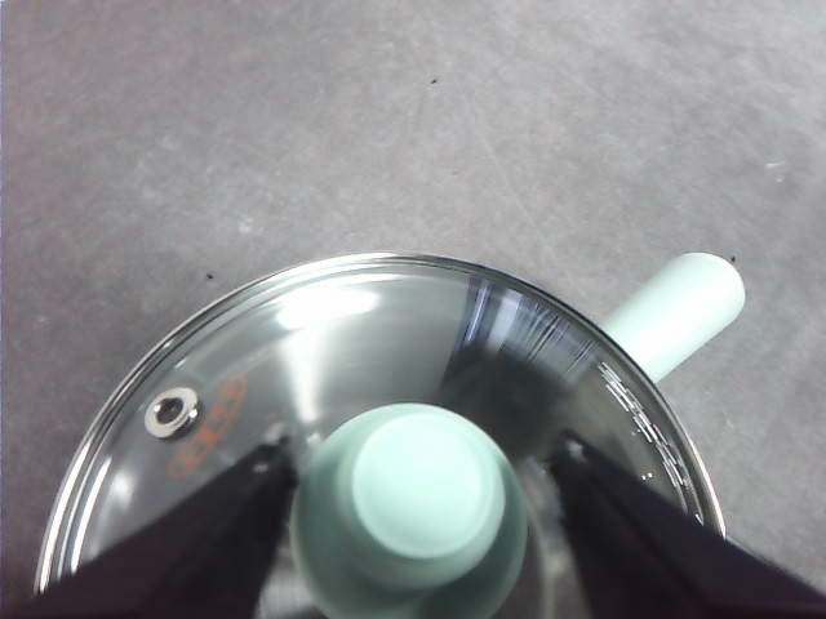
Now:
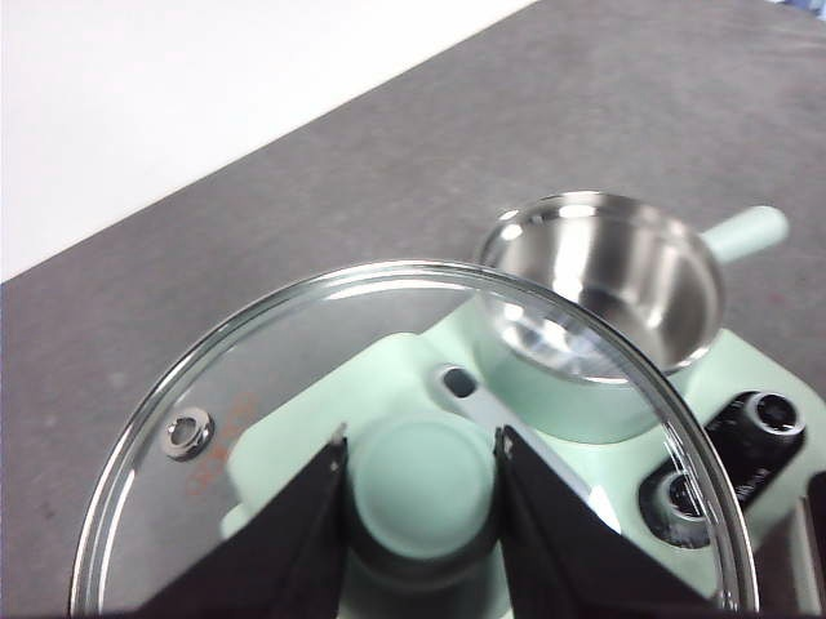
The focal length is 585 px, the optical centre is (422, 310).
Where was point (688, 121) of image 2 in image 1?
[520, 63]
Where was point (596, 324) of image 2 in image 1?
moved
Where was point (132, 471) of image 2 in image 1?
moved
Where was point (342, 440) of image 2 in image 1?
on the gripper
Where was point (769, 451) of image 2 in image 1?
out of view
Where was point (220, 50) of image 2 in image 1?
out of view
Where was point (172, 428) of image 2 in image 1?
moved
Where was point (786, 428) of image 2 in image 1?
out of view
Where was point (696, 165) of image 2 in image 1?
[540, 134]
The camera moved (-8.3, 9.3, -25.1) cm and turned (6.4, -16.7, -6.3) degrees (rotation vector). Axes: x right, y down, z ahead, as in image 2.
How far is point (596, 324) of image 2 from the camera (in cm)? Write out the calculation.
Match in image 1: it moved, so can't triangulate
Depth ≈ 17.1 cm
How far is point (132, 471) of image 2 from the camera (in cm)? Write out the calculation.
Match in image 1: it moved, so can't triangulate
Depth ≈ 14.5 cm
